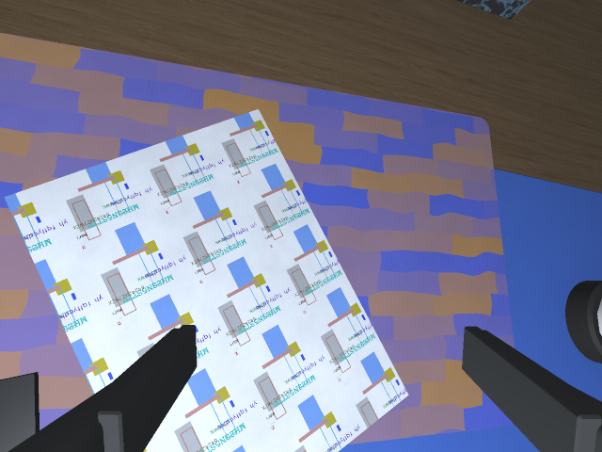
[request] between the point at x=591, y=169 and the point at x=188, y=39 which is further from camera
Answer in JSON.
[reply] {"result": "point at x=591, y=169"}
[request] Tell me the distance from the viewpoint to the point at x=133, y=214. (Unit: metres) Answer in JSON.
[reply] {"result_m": 0.225}
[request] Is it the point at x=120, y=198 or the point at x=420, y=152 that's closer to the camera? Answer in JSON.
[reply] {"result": "point at x=120, y=198"}
